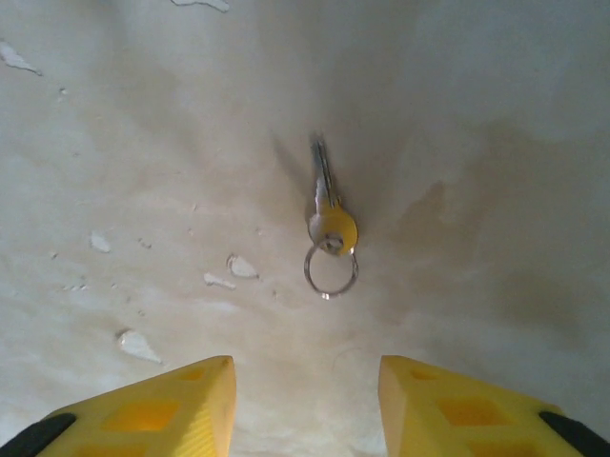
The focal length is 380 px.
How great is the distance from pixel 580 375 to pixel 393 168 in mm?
83

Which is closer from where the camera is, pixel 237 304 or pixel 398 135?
pixel 398 135

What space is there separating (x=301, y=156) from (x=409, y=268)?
0.042 metres

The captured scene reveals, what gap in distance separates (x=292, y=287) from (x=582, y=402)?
0.094 m

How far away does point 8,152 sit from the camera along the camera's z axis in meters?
0.110

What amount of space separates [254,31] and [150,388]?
0.260 ft

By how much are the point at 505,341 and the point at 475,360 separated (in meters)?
0.011

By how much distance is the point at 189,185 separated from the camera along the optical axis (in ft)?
0.341

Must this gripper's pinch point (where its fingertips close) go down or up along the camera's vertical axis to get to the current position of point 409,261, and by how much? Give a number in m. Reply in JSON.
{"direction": "up", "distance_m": 0.027}

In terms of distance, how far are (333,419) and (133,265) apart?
0.286ft

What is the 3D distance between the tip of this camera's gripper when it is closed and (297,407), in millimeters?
50

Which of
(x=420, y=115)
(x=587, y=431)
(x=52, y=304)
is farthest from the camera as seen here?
(x=52, y=304)

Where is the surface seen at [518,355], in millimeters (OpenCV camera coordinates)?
(62, 36, 109)

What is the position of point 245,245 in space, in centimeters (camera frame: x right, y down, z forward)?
(-1.7, 0.4, 10.9)

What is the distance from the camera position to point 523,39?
7.6 centimetres

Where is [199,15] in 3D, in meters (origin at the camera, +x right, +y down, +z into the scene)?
(-0.024, -0.050, 0.085)

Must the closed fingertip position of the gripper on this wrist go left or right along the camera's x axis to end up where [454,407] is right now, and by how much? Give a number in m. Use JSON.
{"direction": "right", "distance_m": 0.028}

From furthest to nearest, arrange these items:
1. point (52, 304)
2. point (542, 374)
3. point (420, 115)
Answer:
point (52, 304)
point (542, 374)
point (420, 115)

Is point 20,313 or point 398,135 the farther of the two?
point 20,313

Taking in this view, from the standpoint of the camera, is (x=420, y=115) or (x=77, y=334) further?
(x=77, y=334)

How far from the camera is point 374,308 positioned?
0.110m

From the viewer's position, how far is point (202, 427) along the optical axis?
66 millimetres

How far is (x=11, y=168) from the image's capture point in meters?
0.112

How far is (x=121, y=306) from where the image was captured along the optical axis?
129 millimetres

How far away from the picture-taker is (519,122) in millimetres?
83

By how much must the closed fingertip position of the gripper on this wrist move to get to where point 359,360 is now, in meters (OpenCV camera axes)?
(0.017, 0.006, 0.027)

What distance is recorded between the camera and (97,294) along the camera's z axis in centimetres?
12.8
